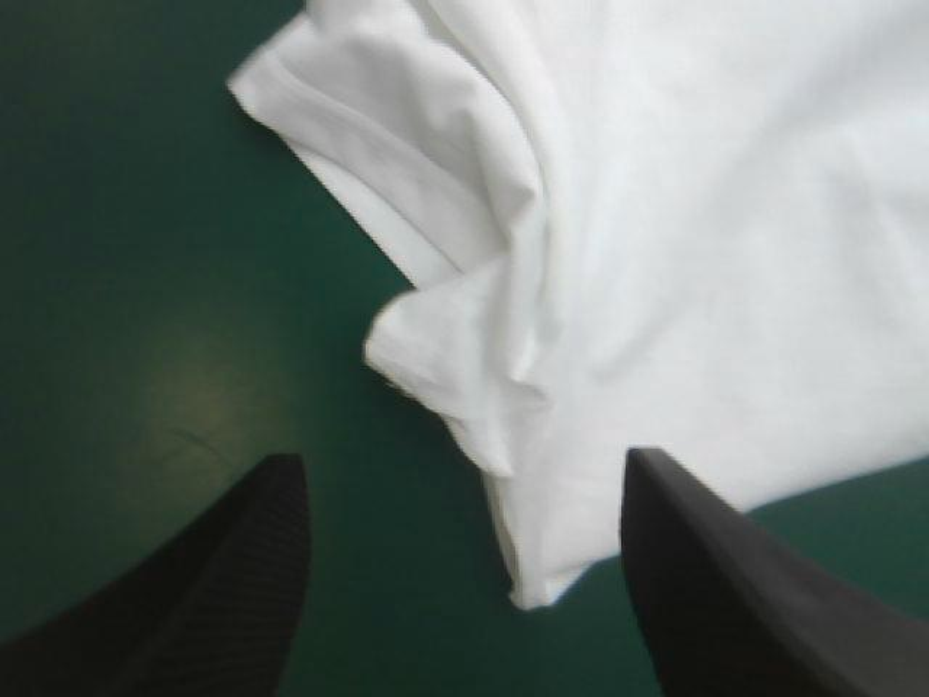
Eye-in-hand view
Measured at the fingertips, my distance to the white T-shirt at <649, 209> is 0.15 m.
